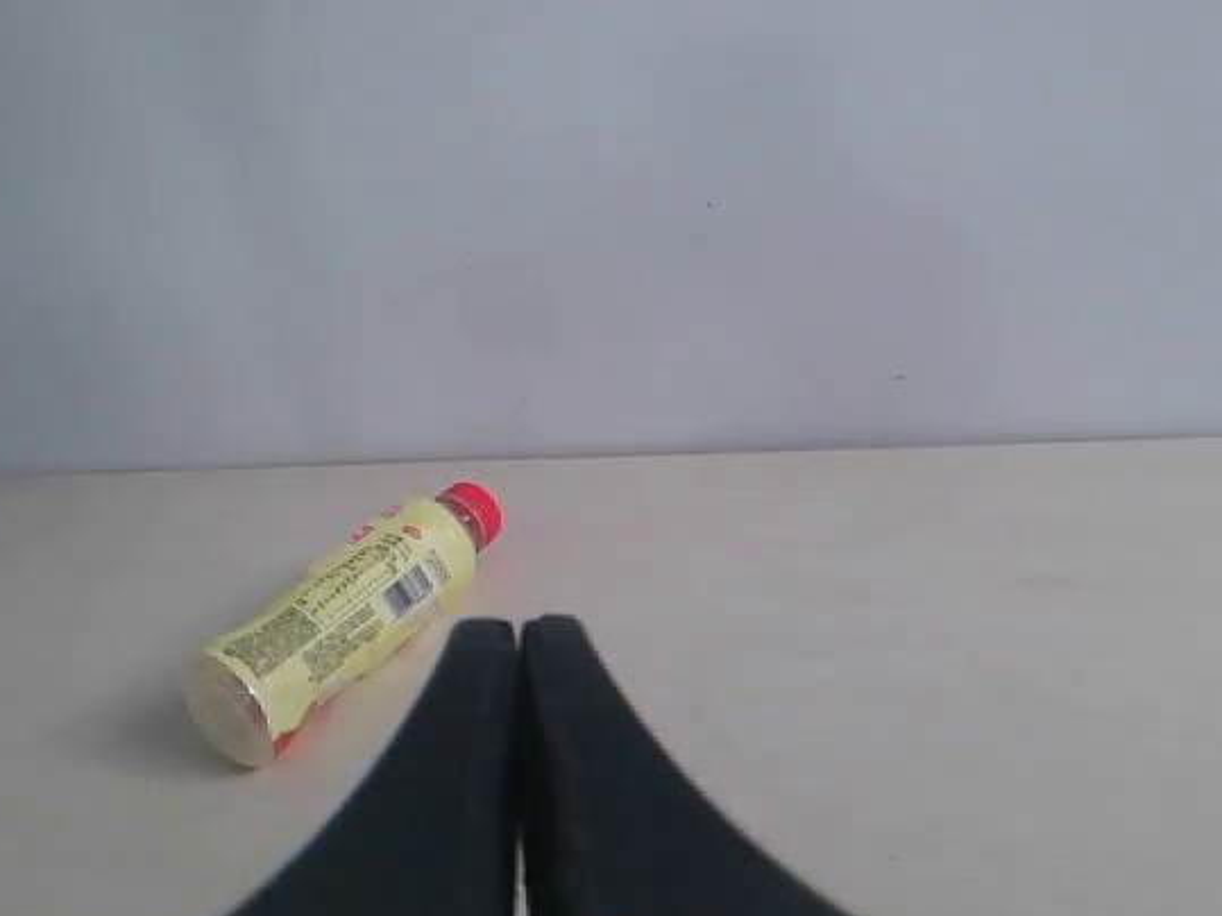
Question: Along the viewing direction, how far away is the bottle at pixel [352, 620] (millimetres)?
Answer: 559

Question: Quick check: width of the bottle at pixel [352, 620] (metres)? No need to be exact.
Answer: 0.06

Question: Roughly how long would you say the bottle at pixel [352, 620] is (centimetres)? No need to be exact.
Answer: 20

